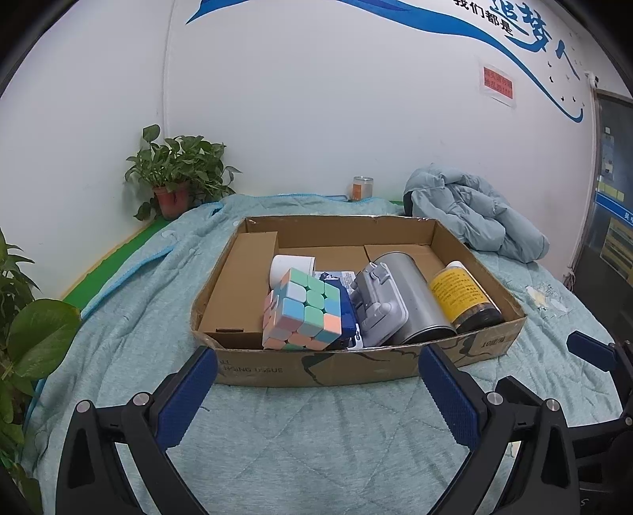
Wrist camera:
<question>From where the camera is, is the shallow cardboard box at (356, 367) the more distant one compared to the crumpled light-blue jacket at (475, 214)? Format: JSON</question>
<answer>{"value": false}</answer>
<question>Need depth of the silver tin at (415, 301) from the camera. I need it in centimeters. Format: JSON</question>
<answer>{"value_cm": 26.2}</answer>
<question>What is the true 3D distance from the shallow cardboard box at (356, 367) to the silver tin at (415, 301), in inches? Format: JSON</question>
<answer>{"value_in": 3.9}</answer>
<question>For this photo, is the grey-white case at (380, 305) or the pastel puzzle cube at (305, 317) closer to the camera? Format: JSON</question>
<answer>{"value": "pastel puzzle cube"}</answer>
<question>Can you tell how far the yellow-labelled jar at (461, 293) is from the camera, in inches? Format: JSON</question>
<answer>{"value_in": 10.7}</answer>
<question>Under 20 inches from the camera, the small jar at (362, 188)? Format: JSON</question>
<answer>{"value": false}</answer>
